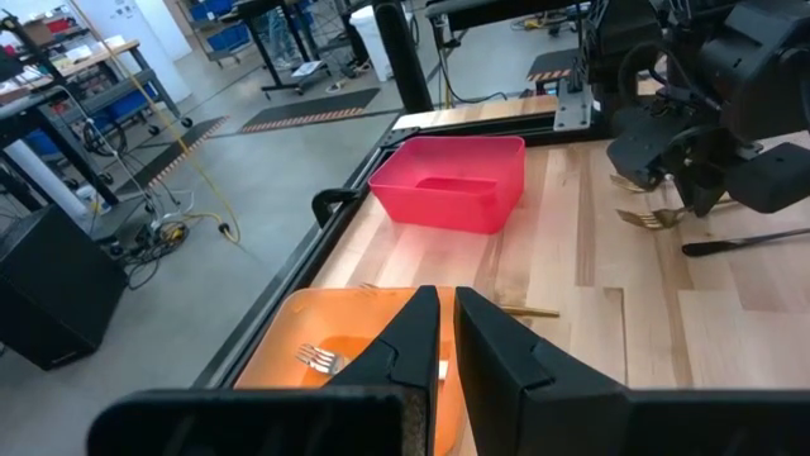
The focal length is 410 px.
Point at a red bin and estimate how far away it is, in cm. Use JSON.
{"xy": [446, 166], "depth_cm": 61.4}
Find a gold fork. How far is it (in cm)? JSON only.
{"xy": [662, 219], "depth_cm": 43.6}
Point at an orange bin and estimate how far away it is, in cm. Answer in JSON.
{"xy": [330, 318], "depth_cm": 43.3}
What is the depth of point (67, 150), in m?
2.875
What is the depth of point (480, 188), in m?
0.585
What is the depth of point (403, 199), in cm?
53.1
